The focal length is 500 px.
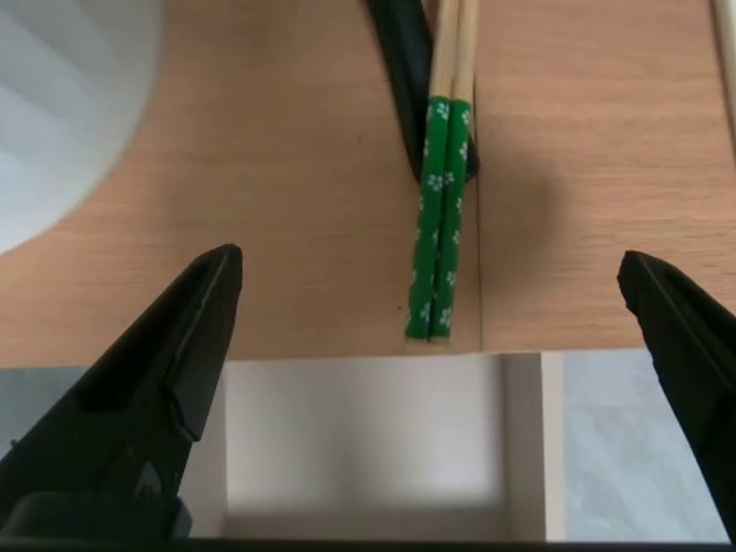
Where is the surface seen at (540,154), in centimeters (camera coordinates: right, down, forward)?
(5.6, -4.0, 15.9)

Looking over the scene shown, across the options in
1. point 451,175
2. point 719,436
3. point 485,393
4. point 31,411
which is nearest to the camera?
point 719,436

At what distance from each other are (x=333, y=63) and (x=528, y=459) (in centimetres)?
40.9

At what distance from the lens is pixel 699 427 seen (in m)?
0.087

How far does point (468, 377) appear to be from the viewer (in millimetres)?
530

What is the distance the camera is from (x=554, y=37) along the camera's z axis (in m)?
0.162

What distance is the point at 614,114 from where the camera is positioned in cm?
15.9

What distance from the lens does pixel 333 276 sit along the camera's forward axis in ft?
0.518

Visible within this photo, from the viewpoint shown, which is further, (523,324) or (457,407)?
(457,407)

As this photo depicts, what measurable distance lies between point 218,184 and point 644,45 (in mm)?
147

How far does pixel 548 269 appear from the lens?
0.514 ft

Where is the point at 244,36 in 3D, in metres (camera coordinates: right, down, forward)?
(-0.039, -0.076, 0.160)

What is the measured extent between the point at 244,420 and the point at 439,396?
210 mm

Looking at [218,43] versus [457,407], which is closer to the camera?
[218,43]

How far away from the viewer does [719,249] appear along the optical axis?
15.6 cm

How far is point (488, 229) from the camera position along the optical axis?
0.157 meters

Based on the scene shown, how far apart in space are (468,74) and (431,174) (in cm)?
3.6
